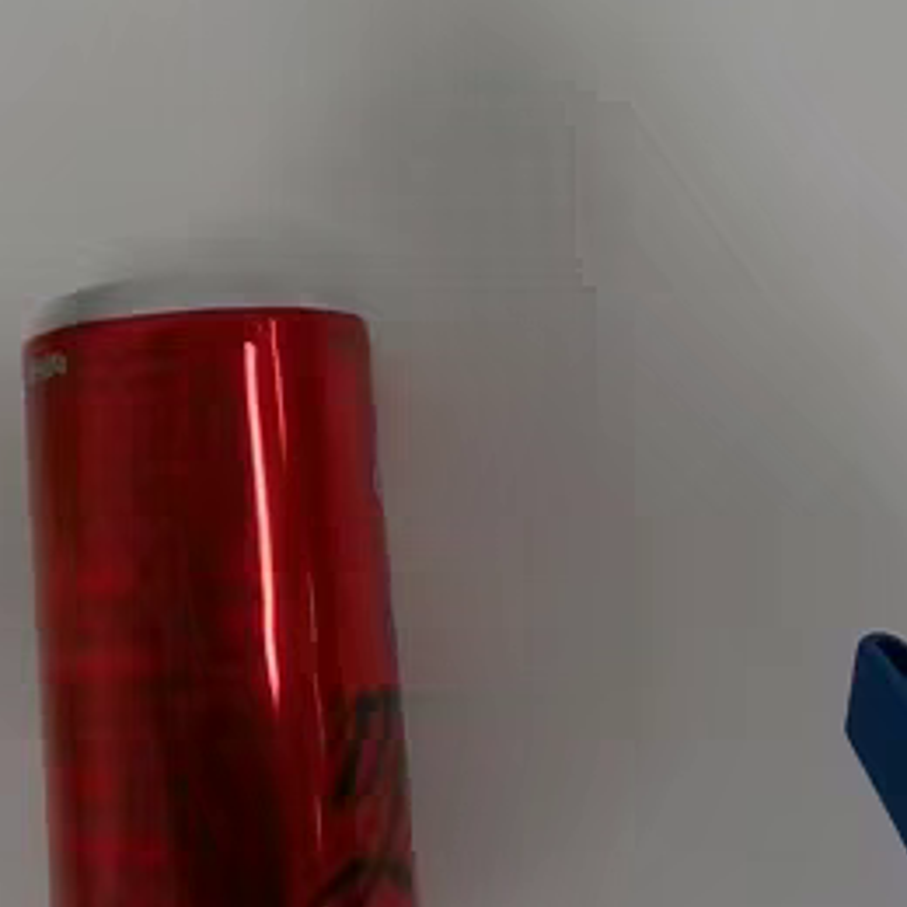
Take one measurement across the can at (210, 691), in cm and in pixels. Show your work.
Real size: about 5.0 cm
Endpoints: (42, 705), (400, 677)
Size in the image = sqrt((400 - 42)^2 + (705 - 677)^2) = 359 px
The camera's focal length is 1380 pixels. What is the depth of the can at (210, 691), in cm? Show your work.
Depth = focal length * real size / size in the image = 1380 * 5.0 / 359 = 19.2 cm
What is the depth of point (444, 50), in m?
0.238
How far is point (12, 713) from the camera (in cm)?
23.6
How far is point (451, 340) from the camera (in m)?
0.231
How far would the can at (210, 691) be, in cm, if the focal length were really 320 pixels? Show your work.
Depth = focal length * real size / size in the image = 320 * 5.0 / 359 = 4.5 cm
